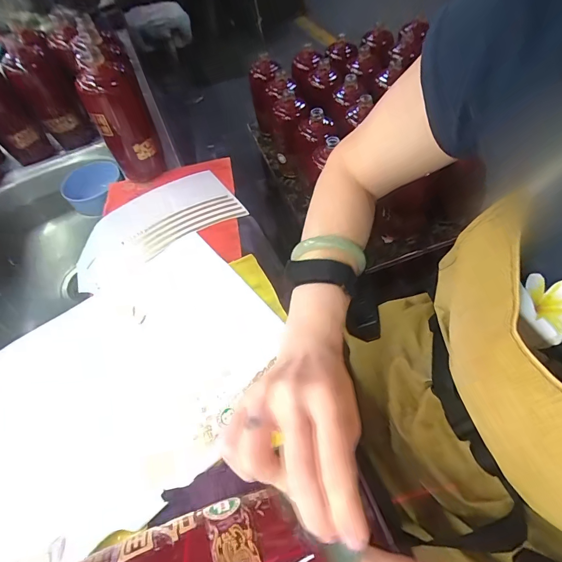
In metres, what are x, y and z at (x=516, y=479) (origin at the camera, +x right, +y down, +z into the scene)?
(0.143, 0.121, 0.210)

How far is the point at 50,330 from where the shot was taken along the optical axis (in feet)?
1.469

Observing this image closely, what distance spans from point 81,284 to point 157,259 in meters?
0.117

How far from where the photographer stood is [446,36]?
0.705 feet

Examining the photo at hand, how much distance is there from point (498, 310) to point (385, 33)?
1.035m

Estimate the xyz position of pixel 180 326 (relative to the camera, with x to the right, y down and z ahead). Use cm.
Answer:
(-12.4, 5.6, 42.8)

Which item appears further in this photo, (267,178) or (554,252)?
(267,178)

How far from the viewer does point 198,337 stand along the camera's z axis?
1.379ft

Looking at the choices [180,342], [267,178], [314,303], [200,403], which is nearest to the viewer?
[314,303]

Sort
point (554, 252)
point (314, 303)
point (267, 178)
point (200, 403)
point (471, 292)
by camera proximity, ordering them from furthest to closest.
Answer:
point (267, 178) > point (200, 403) > point (314, 303) > point (471, 292) > point (554, 252)

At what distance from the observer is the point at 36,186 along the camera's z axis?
68.4 centimetres

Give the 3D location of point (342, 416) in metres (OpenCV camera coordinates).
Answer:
(0.036, 0.080, 0.205)

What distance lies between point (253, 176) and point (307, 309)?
3.282 ft

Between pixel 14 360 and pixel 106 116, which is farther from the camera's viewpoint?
pixel 106 116

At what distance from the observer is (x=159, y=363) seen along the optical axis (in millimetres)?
407

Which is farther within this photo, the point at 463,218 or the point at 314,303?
the point at 463,218

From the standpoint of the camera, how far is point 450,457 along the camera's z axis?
332 mm

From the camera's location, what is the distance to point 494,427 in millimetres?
206

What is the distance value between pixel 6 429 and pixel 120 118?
44.6cm

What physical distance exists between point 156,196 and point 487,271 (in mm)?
517

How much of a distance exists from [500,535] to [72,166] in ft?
2.836

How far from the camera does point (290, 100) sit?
74.4 cm

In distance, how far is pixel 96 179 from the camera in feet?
2.240
